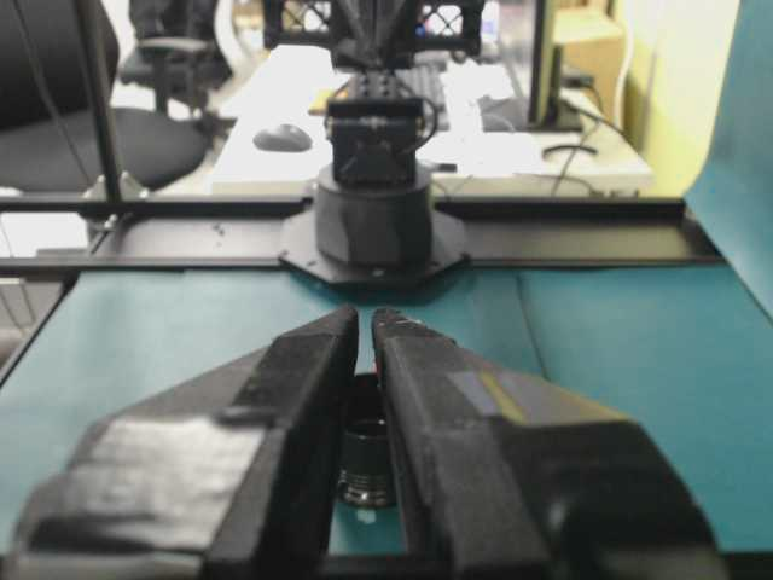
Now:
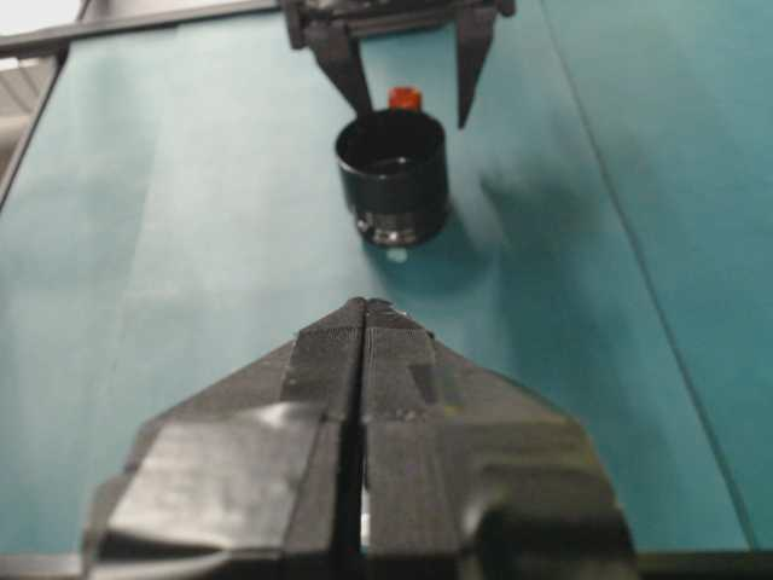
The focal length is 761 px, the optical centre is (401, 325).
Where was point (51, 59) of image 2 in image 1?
[58, 285]
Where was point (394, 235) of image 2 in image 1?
[365, 495]
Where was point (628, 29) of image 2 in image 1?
[598, 326]
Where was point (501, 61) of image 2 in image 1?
[482, 340]
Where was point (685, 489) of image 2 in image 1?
out of view
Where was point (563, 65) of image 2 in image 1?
[538, 351]
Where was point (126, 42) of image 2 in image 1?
[133, 278]
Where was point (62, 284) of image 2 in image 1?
[20, 502]
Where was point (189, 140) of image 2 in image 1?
[176, 376]
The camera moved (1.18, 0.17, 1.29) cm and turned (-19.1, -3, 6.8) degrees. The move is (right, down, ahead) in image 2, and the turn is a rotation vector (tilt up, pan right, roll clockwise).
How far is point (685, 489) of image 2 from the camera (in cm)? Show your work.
Match in image 1: out of view, so can't triangulate
Estimated depth ≈ 37.7 cm
